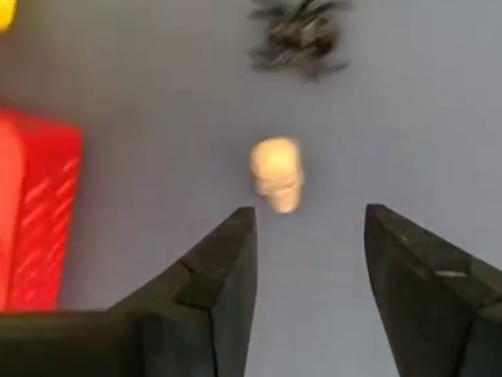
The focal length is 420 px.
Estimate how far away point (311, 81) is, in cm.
13.8
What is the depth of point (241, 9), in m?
0.14
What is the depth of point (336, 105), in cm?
13.9
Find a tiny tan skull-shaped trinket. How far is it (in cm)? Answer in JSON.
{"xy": [276, 154], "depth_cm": 13.5}
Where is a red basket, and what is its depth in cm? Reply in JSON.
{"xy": [18, 213], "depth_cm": 9.5}
